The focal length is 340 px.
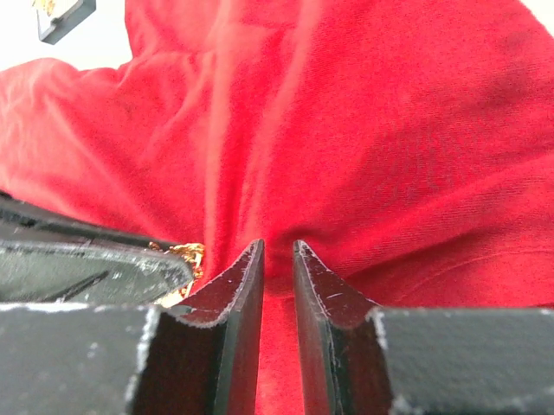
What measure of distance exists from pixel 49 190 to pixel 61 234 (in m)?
0.151

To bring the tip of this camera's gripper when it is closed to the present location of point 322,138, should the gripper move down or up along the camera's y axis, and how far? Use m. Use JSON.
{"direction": "up", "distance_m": 0.046}

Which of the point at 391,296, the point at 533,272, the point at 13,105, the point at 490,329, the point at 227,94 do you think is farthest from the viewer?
the point at 13,105

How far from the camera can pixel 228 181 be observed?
0.166 meters

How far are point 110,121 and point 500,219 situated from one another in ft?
0.740

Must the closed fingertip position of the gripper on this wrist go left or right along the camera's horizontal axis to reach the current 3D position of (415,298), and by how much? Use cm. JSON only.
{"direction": "right", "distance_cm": 5.1}

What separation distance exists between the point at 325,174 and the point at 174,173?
0.309 ft

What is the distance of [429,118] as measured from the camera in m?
0.118

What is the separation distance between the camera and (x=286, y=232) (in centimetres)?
14.9

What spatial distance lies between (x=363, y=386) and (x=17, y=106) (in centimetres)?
35.7

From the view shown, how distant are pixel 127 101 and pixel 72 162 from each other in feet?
0.253

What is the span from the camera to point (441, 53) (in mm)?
115

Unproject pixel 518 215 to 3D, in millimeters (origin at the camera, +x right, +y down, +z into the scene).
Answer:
(75, 2, 106)

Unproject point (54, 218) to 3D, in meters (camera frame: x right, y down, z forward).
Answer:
(-0.099, 0.004, 0.147)

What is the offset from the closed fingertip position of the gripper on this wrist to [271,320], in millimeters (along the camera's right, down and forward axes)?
(-3, 34, 7)

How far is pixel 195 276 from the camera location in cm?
15.6

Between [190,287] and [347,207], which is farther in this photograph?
[190,287]

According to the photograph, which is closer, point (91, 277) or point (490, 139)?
point (490, 139)

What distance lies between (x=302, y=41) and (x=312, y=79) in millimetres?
18

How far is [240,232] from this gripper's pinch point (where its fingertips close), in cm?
2.4

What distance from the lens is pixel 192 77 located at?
0.592ft

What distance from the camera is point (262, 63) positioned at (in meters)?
0.153

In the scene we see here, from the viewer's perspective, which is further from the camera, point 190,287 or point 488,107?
point 190,287

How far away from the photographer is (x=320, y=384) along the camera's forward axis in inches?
2.52

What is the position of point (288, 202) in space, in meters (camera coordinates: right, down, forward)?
(0.003, -0.003, 0.147)

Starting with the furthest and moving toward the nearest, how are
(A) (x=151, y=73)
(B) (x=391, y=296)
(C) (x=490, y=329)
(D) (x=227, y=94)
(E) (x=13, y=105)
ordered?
(E) (x=13, y=105), (A) (x=151, y=73), (D) (x=227, y=94), (B) (x=391, y=296), (C) (x=490, y=329)

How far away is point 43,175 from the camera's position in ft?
0.897
